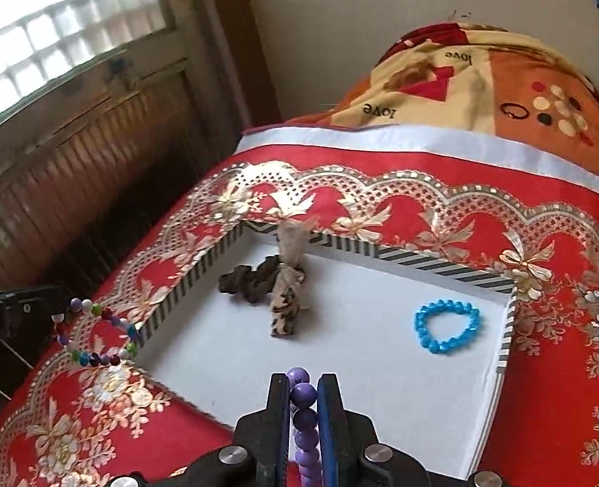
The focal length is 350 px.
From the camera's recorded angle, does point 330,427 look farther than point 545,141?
No

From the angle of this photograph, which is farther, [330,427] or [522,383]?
[522,383]

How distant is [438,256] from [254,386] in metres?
0.25

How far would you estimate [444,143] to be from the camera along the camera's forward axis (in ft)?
1.48

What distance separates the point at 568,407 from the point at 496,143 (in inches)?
13.66

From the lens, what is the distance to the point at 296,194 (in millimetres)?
504

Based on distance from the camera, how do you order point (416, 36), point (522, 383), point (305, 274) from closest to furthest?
point (522, 383), point (305, 274), point (416, 36)

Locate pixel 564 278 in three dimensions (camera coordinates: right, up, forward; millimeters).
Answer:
(301, -27, 318)

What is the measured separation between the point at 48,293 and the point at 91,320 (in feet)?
0.89

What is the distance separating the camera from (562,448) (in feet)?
0.62

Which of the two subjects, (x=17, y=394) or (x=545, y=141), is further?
(x=545, y=141)

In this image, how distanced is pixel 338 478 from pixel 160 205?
72.9 cm

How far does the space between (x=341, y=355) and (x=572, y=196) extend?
36.4 centimetres

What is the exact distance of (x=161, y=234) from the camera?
21.10 inches

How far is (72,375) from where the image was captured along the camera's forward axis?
349 mm

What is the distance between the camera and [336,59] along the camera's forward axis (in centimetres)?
77.1

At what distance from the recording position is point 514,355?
0.881 ft

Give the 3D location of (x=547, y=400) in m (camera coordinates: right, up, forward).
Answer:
(0.216, -0.125, 0.226)

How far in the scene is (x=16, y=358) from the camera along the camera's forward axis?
43.0 centimetres

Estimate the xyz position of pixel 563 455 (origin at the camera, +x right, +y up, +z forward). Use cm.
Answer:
(21.5, -15.8, 18.5)

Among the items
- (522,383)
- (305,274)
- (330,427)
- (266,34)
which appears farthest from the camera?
(266,34)

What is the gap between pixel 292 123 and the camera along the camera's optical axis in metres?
0.59

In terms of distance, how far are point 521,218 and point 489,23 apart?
471mm
